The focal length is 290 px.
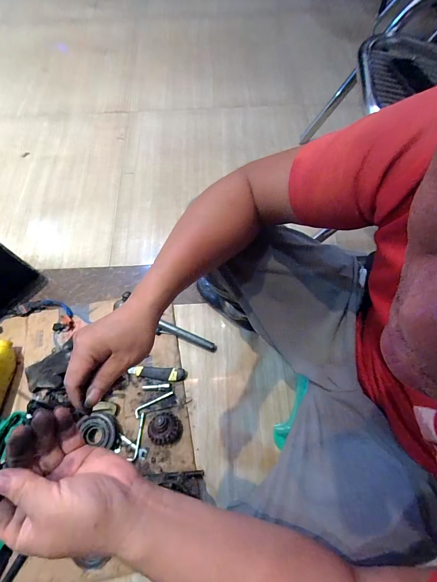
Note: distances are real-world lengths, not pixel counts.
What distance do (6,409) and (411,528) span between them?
0.938 m

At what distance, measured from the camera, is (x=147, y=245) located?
106.0 centimetres

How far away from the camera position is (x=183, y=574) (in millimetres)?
226

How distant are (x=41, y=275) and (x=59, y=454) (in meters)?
0.867

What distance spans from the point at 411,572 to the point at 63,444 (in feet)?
1.078

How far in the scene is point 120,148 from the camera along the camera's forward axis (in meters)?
1.234

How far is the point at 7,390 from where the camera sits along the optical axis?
80.1 cm

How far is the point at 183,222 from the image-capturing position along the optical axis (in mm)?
380

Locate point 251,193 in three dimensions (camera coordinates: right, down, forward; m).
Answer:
(0.043, -0.125, 0.367)

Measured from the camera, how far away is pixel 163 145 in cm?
145.8

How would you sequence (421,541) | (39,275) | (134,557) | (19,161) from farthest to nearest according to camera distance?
(19,161), (39,275), (421,541), (134,557)

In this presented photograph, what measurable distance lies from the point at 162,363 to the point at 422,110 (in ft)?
2.624

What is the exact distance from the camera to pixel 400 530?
33.8 cm

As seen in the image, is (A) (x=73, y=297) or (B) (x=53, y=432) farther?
(A) (x=73, y=297)

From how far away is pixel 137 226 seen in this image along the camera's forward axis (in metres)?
1.062

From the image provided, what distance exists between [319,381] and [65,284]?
0.884 m

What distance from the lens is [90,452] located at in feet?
0.905

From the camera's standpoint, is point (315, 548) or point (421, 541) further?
point (421, 541)

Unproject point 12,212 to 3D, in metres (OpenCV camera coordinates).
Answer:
(-0.864, -0.327, 1.196)

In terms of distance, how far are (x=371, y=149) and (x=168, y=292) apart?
0.823ft

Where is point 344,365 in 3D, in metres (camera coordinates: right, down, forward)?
(0.195, 0.116, 0.444)

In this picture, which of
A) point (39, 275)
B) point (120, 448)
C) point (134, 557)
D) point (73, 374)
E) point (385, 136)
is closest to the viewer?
point (134, 557)

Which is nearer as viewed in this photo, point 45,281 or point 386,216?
point 386,216
